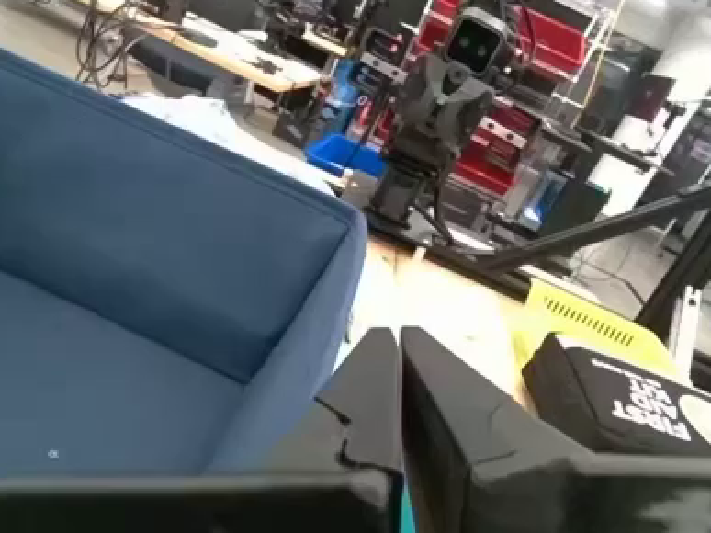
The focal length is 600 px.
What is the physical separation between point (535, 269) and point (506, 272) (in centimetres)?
9.8

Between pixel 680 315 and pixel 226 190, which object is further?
pixel 680 315

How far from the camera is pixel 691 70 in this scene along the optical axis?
4.19m

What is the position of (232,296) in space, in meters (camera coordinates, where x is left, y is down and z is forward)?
(0.076, 0.018, 0.364)

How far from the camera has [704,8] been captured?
423.8cm

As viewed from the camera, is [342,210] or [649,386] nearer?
[342,210]

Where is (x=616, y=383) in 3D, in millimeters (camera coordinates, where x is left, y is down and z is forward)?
(-203, 91, 472)

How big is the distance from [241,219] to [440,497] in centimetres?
29.8

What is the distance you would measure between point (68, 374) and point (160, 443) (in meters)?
0.07

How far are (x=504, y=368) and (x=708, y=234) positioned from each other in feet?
1.09

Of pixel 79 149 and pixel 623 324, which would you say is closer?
pixel 79 149

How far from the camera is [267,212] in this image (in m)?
0.36

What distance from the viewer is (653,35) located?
4.38m

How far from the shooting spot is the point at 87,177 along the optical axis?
1.159ft

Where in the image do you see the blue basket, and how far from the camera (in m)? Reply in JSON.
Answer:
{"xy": [19, 287], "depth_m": 0.362}

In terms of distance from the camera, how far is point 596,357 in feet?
1.64

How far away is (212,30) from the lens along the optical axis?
2.16 m

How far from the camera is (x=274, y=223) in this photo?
356 millimetres
